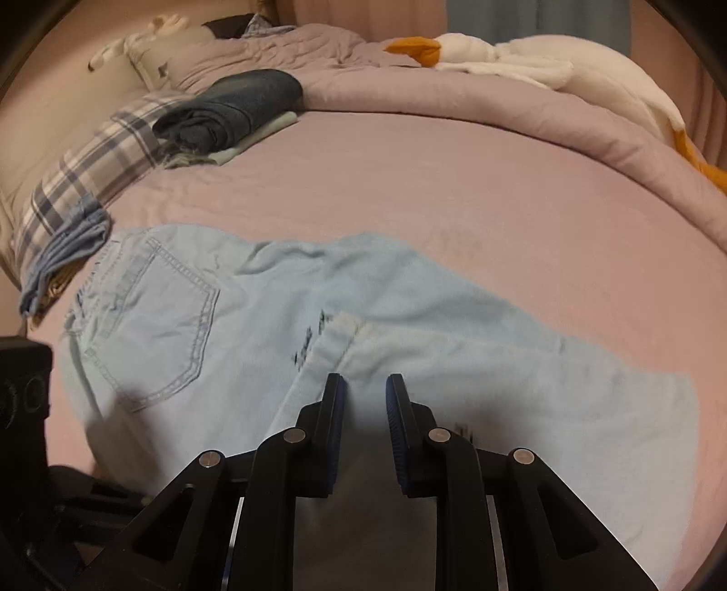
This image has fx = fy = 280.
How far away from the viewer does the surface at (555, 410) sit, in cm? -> I'd estimate 9.9 cm.
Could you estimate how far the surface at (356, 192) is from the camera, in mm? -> The surface at (356, 192) sits about 223 mm away.
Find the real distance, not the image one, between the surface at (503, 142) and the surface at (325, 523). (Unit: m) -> They're about 0.406 m apart.
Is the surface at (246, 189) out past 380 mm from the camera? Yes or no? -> no
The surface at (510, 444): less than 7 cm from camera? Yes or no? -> no
